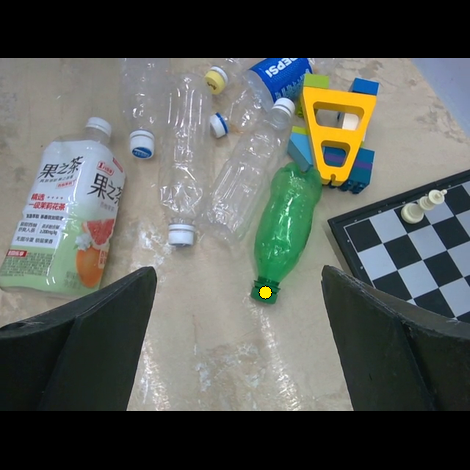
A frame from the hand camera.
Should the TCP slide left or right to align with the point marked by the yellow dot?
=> To grasp the point marked by the yellow dot, the jaws have to slide right.
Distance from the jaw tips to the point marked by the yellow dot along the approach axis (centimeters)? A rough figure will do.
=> Projected onto the approach axis, the distance from the fingertips to the point marked by the yellow dot comes to 8cm.
